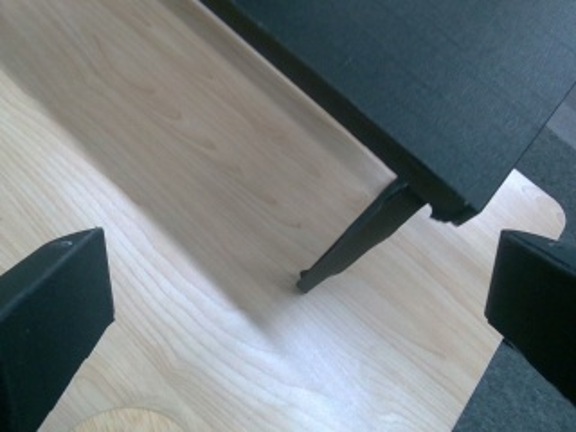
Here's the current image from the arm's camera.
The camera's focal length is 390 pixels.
Prompt: Checking: how far is pixel (364, 341) from my camera right now in inches?
Response: Roughly 14.3 inches

Prompt: Is pixel (303, 269) further back in the scene than pixel (150, 344)? (Y/N)
Response: Y

Prompt: Of pixel (155, 256) and pixel (530, 330), is the latter farther from the camera? (Y/N)
Response: N

